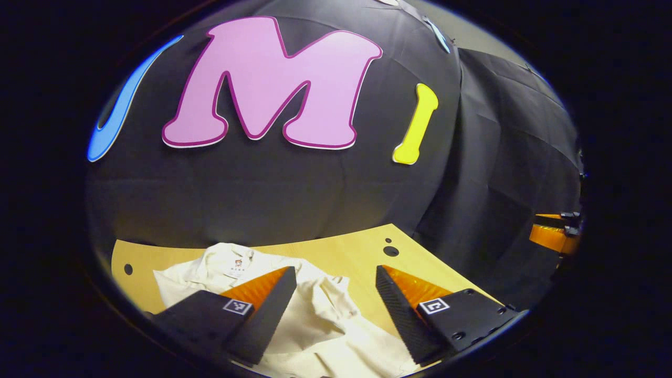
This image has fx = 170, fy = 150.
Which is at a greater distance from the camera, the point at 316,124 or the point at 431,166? point at 431,166
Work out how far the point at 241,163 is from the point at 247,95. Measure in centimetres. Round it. 14
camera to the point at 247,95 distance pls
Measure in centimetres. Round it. 20
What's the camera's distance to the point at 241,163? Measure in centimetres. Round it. 27
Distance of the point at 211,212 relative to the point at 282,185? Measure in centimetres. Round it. 18
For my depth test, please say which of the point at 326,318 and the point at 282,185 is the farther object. point at 282,185
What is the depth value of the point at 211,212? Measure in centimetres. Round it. 29
